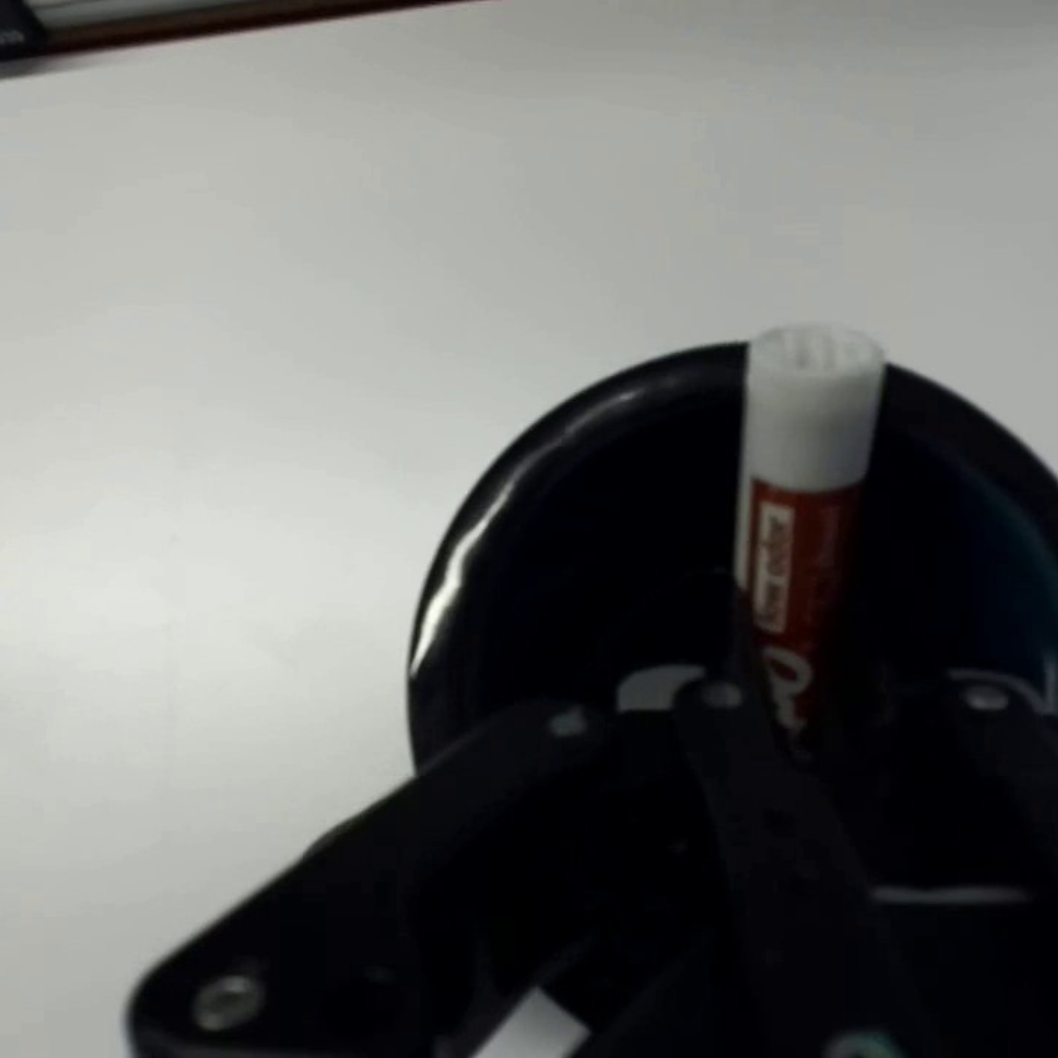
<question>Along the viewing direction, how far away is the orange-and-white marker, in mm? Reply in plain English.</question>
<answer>Judging by eye, the orange-and-white marker is 147 millimetres from the camera.</answer>
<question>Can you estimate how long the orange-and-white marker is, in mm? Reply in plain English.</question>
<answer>The length of the orange-and-white marker is about 62 millimetres.</answer>
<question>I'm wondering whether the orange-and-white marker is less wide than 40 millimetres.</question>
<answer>yes</answer>
